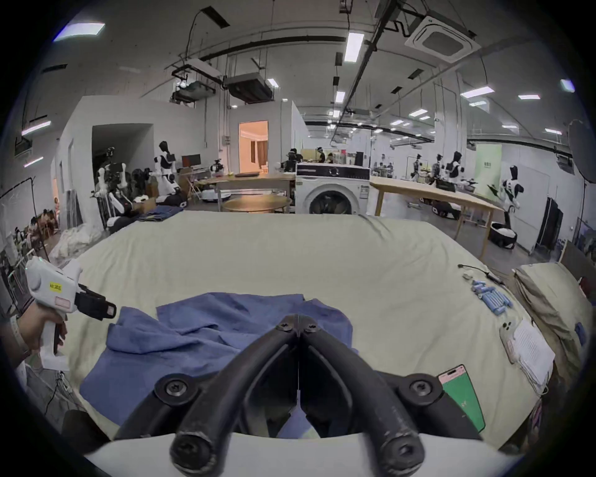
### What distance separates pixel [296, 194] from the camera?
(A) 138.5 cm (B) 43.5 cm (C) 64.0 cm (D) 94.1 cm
(A)

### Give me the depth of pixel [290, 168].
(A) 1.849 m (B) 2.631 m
(B)

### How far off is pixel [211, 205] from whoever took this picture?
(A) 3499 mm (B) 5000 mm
(A)

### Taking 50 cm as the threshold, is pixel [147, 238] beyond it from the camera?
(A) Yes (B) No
(A)

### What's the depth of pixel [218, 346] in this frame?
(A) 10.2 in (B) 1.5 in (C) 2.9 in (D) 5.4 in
(A)

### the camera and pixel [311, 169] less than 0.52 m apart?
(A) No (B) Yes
(A)

